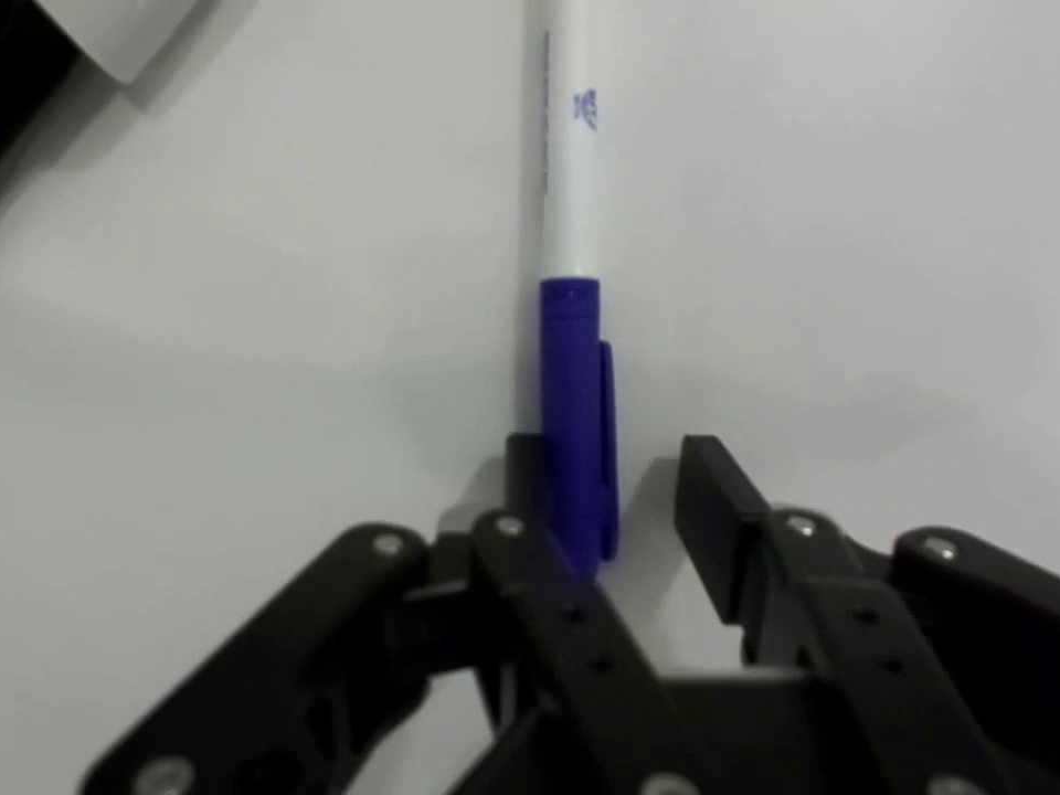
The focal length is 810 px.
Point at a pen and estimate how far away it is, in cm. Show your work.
Pixel: (575, 354)
Edge pixels: (539, 289), (599, 286)
Size in pixels = √((599 − 539)² + (289 − 286)²) = 60 px
Actual size ≈ 1.2 cm
Distance = focal length × actual size ÷ size in pixels = 810 × 1.2 ÷ 60 = 16.2 cm
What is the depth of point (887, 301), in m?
0.17
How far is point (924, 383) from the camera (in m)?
0.17
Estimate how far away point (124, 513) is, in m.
0.17
